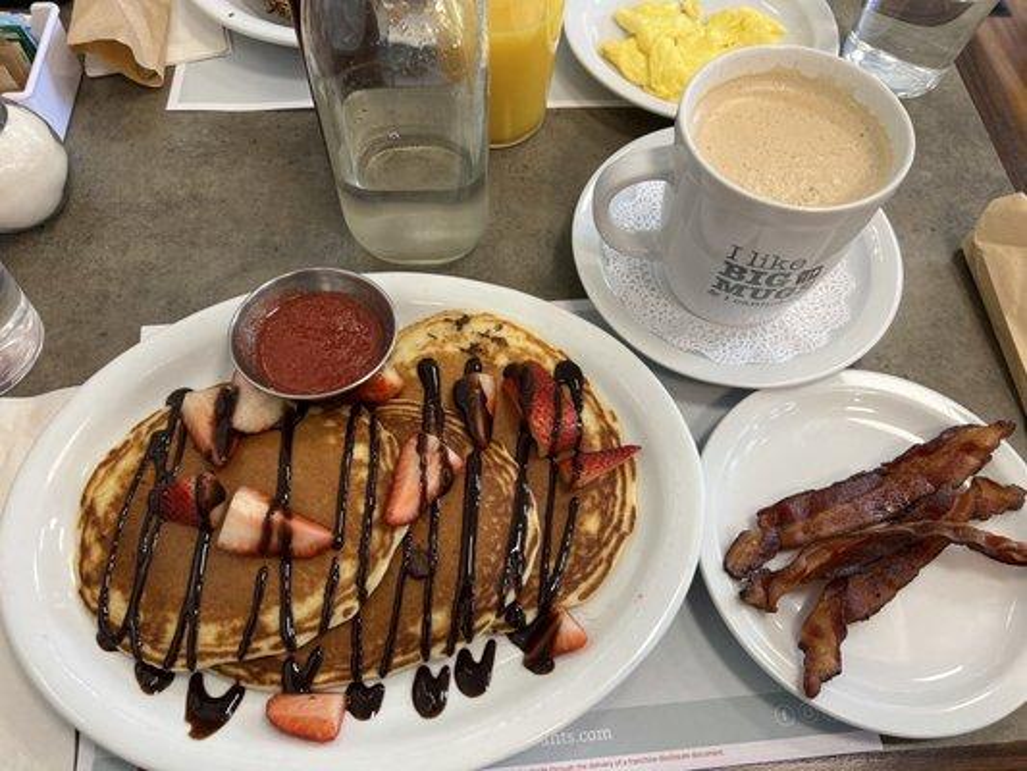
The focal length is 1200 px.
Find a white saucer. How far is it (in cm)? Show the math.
Location: (789, 372)
Endpoints: (580, 276), (893, 319)
Apparent size = √((893 − 580)² + (319 − 276)²) = 316 px
Actual size ≈ 14.7 cm
Distance = focal length × actual size / apparent size = 1200 × 14.7 / 316 = 55.8 cm
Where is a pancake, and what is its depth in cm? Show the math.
Location: (228, 565)
Endpoints: (81, 584), (382, 496)
Apparent size = √((382 − 81)² + (584 − 496)²) = 314 px
Actual size ≈ 12.6 cm
Distance = focal length × actual size / apparent size = 1200 × 12.6 / 314 = 48.2 cm
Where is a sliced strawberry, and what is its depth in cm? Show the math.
Location: (282, 525)
Endpoints: (224, 519), (330, 544)
Apparent size = √((330 − 224)² + (544 − 519)²) = 109 px
Actual size ≈ 4.3 cm
Distance = focal length × actual size / apparent size = 1200 × 4.3 / 109 = 47.3 cm
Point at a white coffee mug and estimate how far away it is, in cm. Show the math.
Location: (742, 224)
Endpoints: (665, 266), (889, 93)
Apparent size = √((889 − 665)² + (266 − 93)²) = 283 px
Actual size ≈ 11.9 cm
Distance = focal length × actual size / apparent size = 1200 × 11.9 / 283 = 50.5 cm
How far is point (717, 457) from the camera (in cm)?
52.3
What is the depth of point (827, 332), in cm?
55.4
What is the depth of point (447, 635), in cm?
46.8
